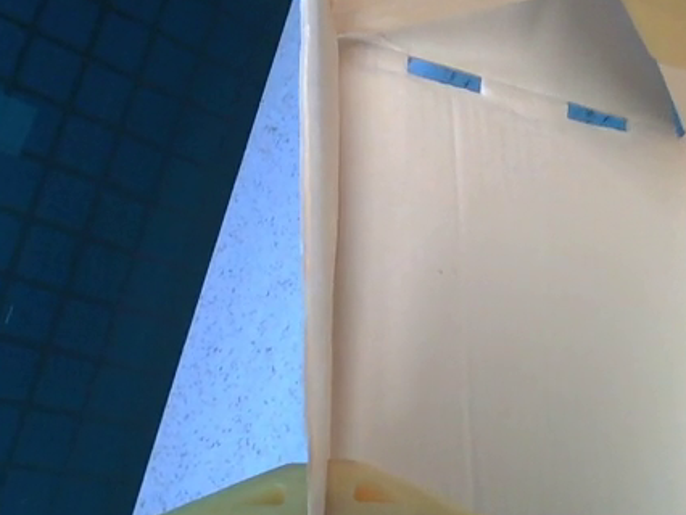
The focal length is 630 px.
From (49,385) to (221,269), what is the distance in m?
0.134

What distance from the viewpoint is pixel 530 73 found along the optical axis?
15.3 cm

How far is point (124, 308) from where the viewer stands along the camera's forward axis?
1.368 ft

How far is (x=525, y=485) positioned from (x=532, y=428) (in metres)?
0.011

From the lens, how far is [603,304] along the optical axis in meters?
0.145

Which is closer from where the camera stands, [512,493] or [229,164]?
[512,493]

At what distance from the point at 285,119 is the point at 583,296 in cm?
31.8

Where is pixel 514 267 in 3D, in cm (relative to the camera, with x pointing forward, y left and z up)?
(13.8, -3.7, -0.2)

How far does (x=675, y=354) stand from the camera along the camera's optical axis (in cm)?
15.0

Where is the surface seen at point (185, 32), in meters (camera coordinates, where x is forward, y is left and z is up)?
(0.439, 0.111, 0.159)

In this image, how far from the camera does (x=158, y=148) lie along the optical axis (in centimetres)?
42.9

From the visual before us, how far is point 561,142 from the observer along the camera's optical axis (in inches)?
6.00

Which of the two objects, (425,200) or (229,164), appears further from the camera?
(229,164)

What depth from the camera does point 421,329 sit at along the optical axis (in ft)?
0.412

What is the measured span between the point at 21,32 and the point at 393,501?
1.319 ft

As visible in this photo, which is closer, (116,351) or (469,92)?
(469,92)

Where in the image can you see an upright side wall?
(321, 205)

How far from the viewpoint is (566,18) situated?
15.3cm
